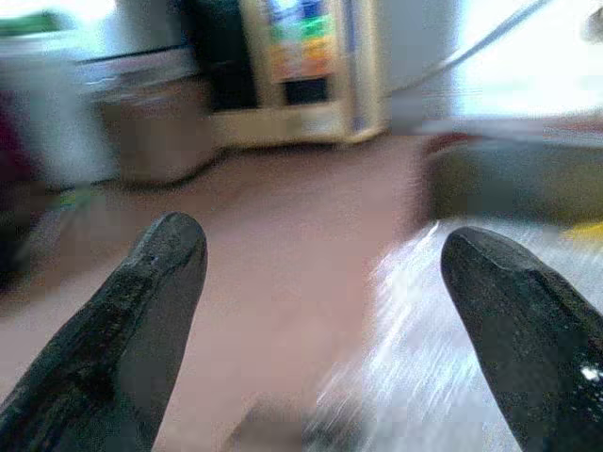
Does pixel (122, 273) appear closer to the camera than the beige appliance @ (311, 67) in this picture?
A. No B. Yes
B.
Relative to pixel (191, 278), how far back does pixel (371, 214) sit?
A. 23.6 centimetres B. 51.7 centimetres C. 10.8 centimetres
A.
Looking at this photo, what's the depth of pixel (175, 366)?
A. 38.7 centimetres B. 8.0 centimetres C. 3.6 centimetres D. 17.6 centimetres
B.
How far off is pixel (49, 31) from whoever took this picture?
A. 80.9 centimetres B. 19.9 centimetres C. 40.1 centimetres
C.
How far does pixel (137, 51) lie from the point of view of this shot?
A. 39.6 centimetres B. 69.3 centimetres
A.
